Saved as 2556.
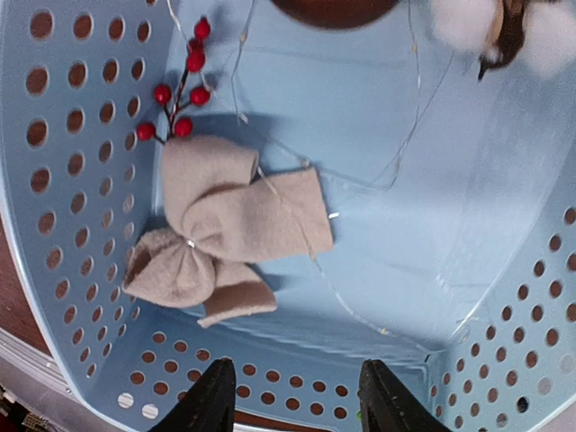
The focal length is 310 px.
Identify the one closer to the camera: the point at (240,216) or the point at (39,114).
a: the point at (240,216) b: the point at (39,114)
b: the point at (39,114)
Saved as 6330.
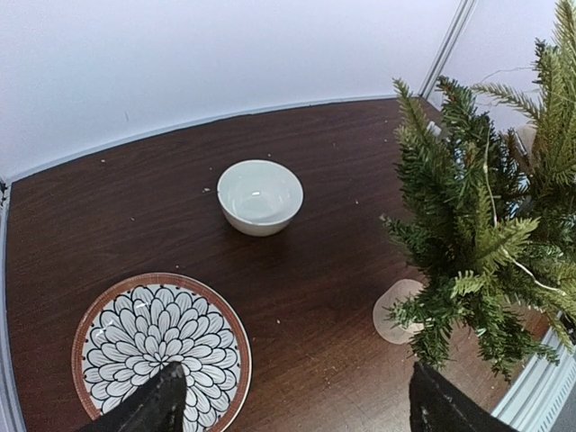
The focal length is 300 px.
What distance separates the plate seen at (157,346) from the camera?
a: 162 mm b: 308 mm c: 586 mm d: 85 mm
b: 308 mm
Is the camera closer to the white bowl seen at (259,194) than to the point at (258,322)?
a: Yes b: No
b: No
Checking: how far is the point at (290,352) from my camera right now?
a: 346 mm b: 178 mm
a: 346 mm
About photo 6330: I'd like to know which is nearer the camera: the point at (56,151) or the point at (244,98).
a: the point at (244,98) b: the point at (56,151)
b: the point at (56,151)
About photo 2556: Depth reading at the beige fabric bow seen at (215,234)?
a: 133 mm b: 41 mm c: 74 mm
a: 133 mm
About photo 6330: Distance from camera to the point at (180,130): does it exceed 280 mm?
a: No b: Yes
b: Yes
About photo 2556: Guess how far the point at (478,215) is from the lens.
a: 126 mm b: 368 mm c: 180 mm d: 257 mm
a: 126 mm
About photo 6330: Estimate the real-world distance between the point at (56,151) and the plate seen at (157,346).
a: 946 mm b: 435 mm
b: 435 mm
